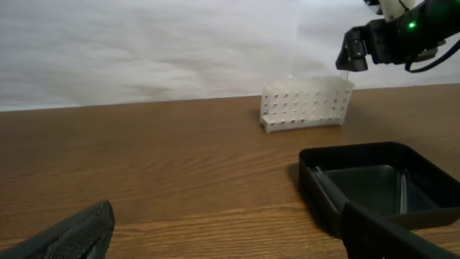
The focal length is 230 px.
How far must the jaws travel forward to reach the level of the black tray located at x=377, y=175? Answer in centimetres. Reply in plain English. 23.9 cm forward.
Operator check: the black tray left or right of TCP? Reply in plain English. I'm going with right.
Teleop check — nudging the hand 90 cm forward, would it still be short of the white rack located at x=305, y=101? No
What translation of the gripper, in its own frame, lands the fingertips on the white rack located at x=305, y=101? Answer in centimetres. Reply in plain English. In the gripper's own frame, the offset from the fingertips to the white rack located at x=305, y=101 is 13.6 cm right, 8.2 cm down and 37.8 cm forward.
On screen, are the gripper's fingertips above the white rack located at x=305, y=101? No.
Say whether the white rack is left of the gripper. No
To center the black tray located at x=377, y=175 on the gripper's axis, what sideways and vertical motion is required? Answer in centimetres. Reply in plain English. Move the gripper 22.6 cm right and 15.4 cm down.
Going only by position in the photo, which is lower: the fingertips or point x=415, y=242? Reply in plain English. In the photo, point x=415, y=242 appears lower than the fingertips.
